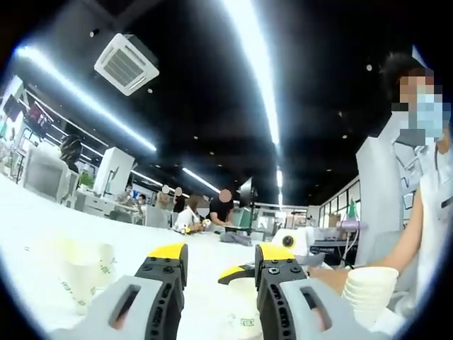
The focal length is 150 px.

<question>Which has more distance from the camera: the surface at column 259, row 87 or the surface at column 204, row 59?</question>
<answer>The surface at column 259, row 87</answer>
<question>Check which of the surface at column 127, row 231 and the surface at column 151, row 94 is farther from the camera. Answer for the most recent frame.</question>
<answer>The surface at column 151, row 94</answer>
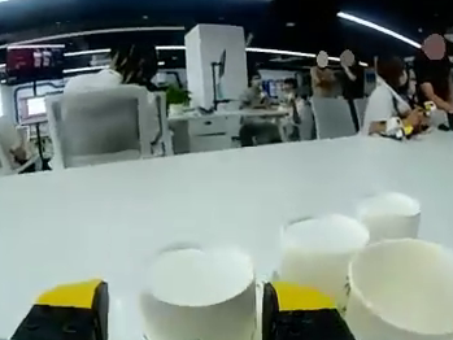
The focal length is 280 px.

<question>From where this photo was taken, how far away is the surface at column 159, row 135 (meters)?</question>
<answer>About 1.35 m</answer>
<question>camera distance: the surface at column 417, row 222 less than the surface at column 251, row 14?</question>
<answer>Yes</answer>
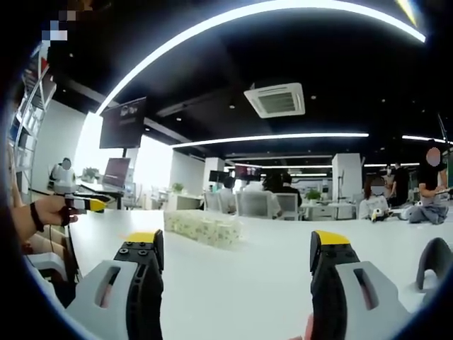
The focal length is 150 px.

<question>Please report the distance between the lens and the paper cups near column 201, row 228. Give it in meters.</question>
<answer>About 0.49 m</answer>
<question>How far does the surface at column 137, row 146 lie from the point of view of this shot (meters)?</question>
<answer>About 0.82 m</answer>
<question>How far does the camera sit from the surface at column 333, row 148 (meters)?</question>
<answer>About 4.66 m</answer>
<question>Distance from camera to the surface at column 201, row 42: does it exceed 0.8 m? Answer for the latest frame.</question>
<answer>Yes</answer>
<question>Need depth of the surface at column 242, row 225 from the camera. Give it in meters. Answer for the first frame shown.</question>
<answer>About 1.92 m</answer>
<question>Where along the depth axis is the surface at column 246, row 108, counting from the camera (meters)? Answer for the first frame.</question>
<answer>About 2.27 m</answer>
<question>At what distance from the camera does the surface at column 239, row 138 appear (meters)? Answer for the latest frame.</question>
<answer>About 4.57 m</answer>
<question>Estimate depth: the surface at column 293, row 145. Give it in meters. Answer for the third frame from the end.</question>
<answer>About 2.90 m</answer>
